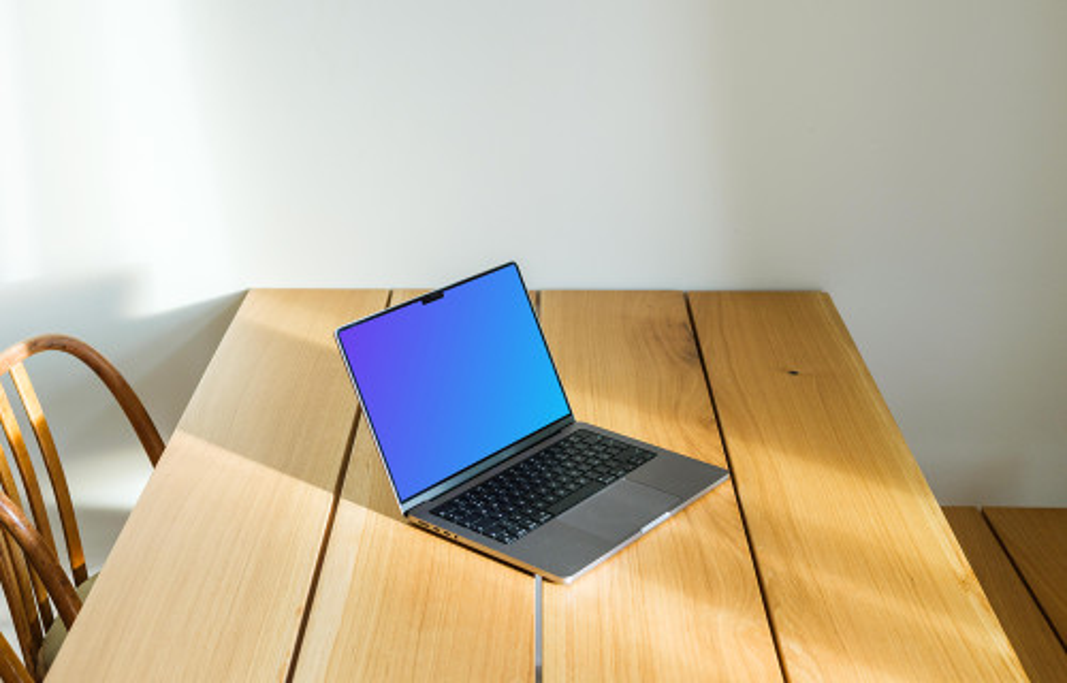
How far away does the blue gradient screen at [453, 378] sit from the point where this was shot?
1921 mm.

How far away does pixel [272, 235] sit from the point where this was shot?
2374 mm.

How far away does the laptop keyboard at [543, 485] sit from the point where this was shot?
1887 mm.

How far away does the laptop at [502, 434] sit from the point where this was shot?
1942 mm.

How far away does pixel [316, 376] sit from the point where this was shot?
2158 mm.

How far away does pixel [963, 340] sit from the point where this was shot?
2453 mm.

